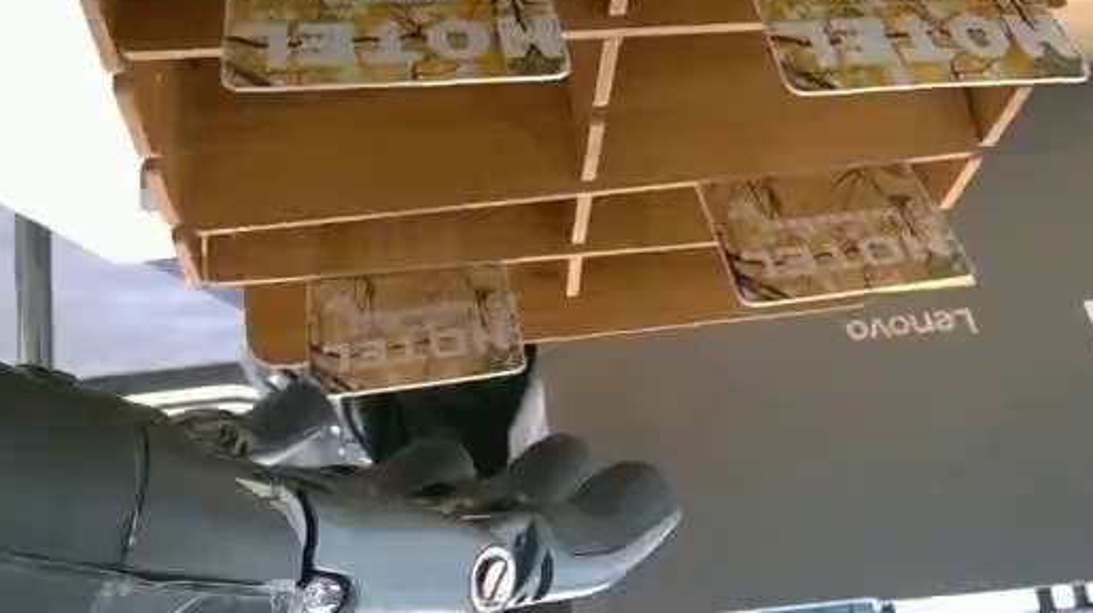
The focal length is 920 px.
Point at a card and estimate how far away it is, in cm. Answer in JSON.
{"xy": [898, 9], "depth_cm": 15.9}
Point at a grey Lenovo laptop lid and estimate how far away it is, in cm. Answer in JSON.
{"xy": [917, 446], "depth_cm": 41.1}
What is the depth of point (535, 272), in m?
0.27
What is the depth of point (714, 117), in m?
0.23
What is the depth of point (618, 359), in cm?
44.1
